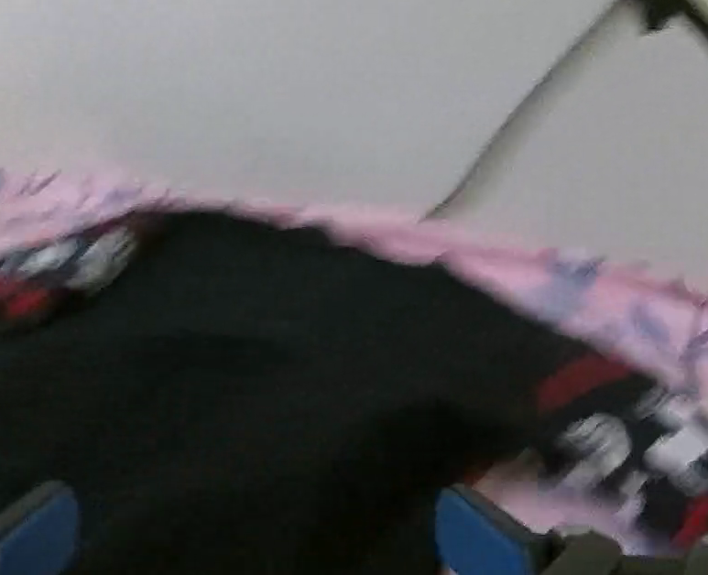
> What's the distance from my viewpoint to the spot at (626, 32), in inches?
18.0 inches
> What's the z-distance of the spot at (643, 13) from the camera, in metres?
0.447 metres
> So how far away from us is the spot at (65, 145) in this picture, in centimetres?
60.5 centimetres
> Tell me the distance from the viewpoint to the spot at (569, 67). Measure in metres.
0.478 metres
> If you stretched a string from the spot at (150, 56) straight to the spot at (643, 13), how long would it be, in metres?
0.409 metres
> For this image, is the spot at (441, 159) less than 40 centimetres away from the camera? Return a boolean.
false
